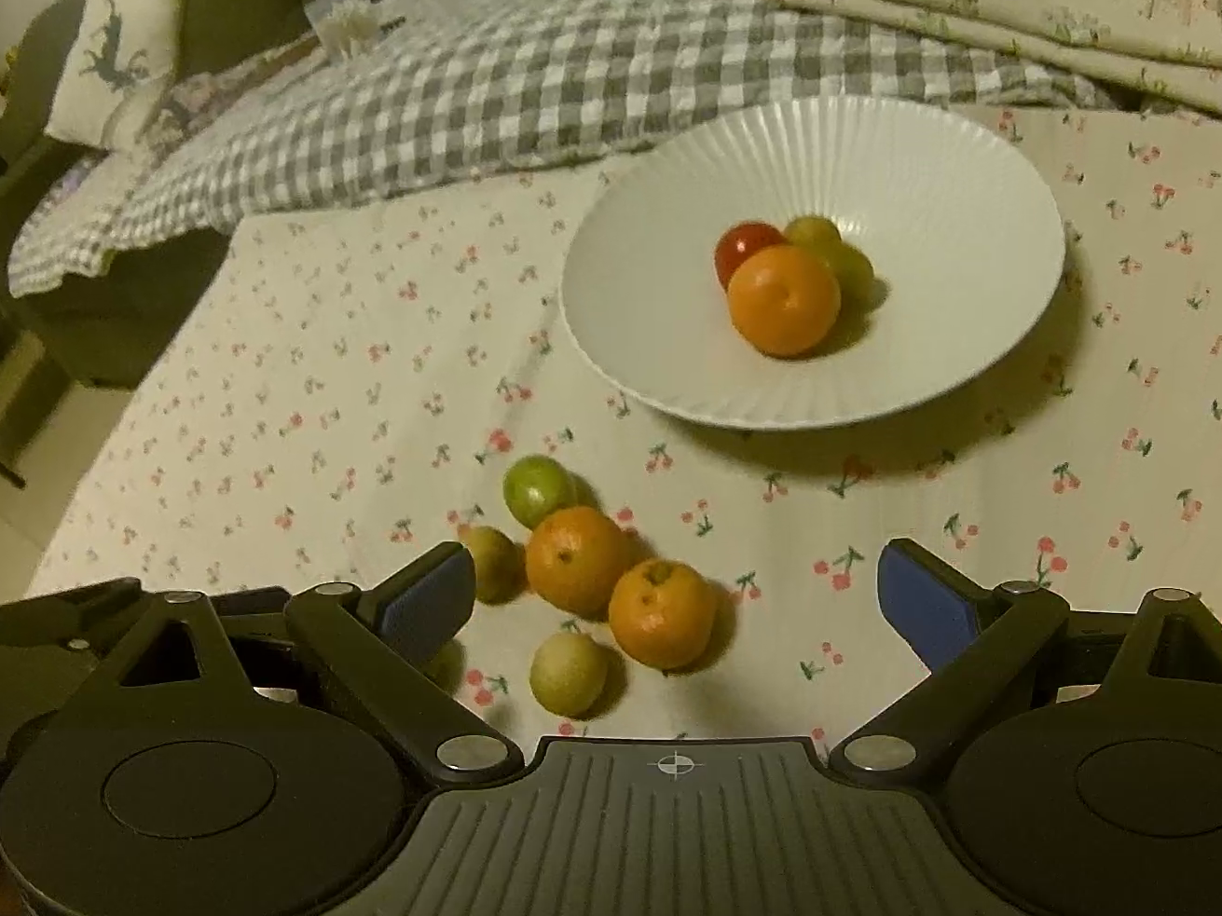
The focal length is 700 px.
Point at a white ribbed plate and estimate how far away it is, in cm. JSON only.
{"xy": [954, 219], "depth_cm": 28.9}
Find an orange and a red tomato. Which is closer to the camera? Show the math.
Orange: pixel (782, 291), depth ≈ 25.2 cm
Red tomato: pixel (741, 240), depth ≈ 28.9 cm
Comparison: 25.2 < 28.9
Closer: orange
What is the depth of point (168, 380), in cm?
43.5
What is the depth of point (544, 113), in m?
0.435
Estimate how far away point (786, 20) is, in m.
0.401
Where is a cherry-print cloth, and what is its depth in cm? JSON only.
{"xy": [1207, 416], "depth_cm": 20.7}
